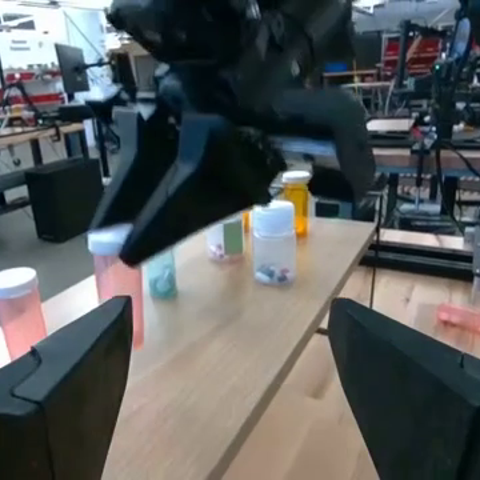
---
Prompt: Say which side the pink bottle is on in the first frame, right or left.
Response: left

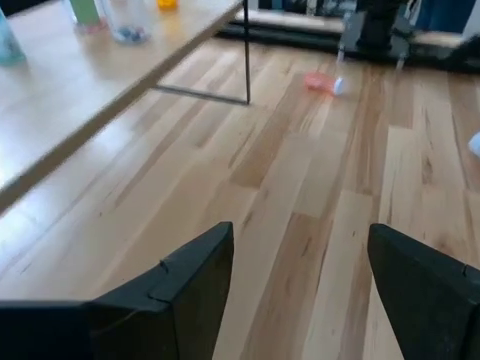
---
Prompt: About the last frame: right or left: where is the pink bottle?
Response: right

